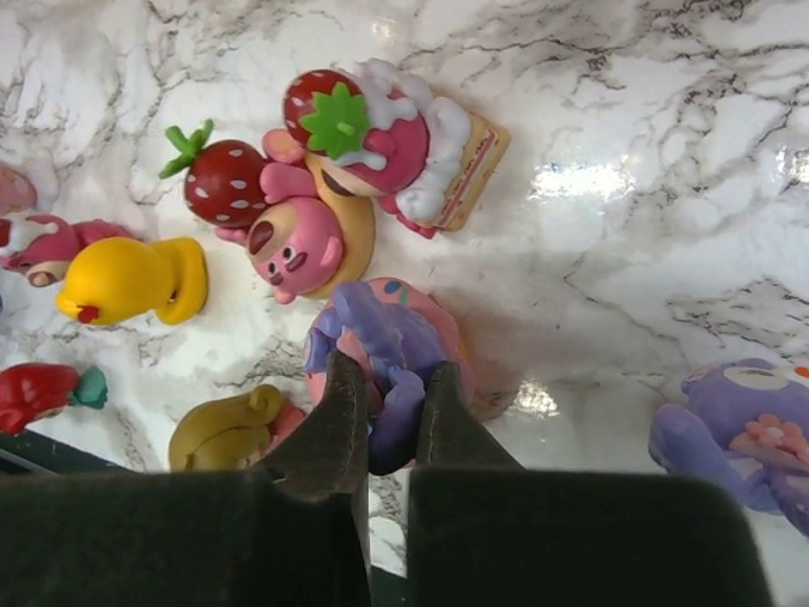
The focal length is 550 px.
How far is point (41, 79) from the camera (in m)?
0.326
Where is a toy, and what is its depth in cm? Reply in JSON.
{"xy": [123, 276], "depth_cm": 22.5}
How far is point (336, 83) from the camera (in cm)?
13.4
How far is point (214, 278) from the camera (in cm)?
25.9
